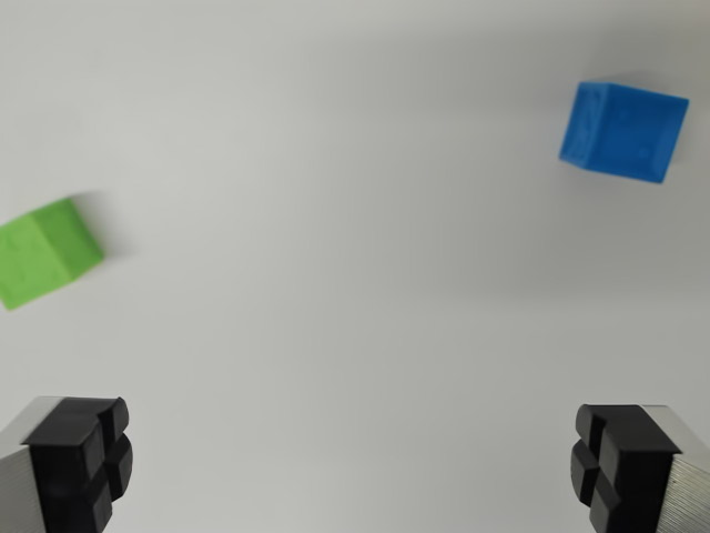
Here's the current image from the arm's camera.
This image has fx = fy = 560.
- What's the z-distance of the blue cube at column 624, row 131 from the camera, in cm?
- 35.6 centimeters
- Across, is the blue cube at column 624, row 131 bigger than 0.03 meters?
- yes
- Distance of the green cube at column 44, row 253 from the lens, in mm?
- 386 millimeters
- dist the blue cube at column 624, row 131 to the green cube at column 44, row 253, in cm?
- 38.9 centimeters
